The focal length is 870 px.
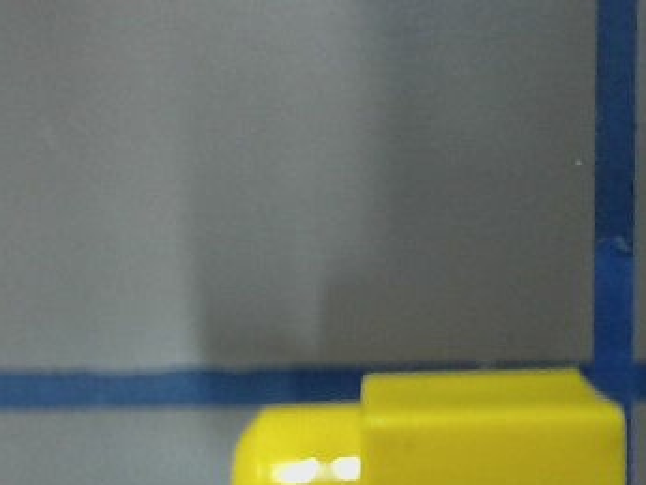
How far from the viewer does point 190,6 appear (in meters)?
0.209

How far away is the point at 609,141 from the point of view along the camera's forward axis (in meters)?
0.206

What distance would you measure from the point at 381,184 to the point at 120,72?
6.7cm

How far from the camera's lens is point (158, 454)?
21.1 cm

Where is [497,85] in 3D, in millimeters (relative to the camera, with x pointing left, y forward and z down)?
(-42, 207, -37)

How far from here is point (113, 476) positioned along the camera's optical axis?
21.1 centimetres

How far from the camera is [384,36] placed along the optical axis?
208mm

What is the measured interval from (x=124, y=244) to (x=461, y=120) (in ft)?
0.282

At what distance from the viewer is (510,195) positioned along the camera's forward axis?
207mm

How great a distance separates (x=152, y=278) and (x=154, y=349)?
1.7cm

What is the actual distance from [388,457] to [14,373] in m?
0.121

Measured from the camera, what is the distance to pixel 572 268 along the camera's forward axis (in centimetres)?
20.7

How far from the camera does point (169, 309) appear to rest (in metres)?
0.210

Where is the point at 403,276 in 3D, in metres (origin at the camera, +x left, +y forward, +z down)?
(-0.019, 0.209, 0.008)

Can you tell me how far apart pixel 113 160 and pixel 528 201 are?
0.328 ft

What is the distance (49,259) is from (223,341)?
4.6 centimetres

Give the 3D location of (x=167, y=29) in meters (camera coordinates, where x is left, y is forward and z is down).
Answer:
(0.037, 0.210, -0.051)

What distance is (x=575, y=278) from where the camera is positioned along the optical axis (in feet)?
0.678
